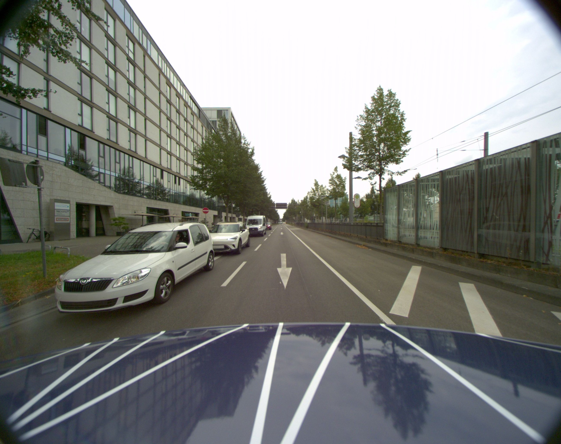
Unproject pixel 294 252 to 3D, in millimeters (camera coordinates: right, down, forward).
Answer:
(724, 1512, 10718)

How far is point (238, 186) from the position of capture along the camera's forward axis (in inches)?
756

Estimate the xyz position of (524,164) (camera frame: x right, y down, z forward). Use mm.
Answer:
(5293, -1295, 4297)

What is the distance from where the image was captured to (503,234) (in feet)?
15.5

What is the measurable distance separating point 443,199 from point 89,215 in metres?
31.5

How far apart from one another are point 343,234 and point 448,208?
1072 cm

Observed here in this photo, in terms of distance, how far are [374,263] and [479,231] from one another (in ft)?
9.99

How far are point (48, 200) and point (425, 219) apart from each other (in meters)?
25.8

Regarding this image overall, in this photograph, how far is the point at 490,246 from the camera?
5.11 metres

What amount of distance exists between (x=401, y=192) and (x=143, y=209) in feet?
99.4

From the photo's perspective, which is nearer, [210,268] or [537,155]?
[537,155]

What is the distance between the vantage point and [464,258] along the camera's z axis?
5885mm

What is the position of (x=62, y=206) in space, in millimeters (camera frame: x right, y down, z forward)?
(-18182, -1448, 16355)

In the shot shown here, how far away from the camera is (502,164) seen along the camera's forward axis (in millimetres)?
5057

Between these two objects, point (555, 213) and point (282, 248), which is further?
point (282, 248)

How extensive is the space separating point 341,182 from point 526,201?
52.4 feet

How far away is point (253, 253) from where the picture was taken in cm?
1043

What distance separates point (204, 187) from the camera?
21704 mm

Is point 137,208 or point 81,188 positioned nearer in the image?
point 81,188

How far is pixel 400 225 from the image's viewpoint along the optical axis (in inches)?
349

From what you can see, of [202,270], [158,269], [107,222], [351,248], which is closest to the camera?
[158,269]

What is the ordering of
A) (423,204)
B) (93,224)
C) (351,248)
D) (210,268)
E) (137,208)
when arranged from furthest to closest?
(137,208) > (93,224) > (351,248) > (423,204) > (210,268)

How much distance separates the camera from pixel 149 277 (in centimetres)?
358
